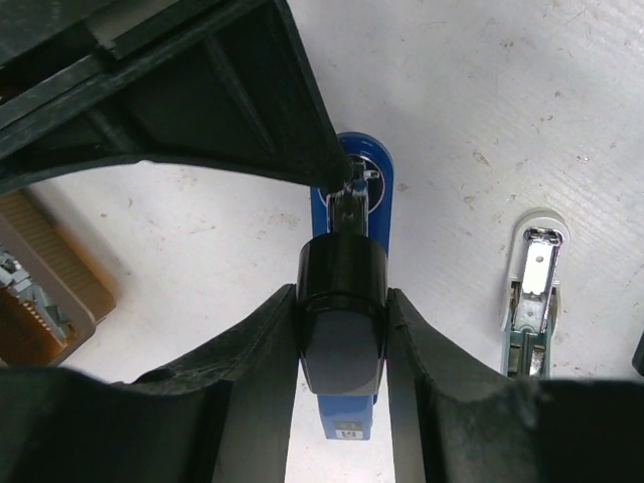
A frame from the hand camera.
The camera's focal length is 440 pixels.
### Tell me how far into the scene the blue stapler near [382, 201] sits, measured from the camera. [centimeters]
Approximately 16.9 centimeters.

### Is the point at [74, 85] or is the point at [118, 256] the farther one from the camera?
The point at [118, 256].

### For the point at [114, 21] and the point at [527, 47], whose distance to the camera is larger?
The point at [527, 47].

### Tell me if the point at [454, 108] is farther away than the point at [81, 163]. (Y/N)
Y.

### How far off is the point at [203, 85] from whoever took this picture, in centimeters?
Approximately 13.7 centimeters.

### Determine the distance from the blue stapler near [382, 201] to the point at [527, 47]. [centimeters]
Approximately 10.7 centimeters.

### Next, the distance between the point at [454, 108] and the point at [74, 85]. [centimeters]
Approximately 16.7 centimeters.

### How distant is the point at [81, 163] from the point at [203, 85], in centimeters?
Approximately 4.2 centimeters.

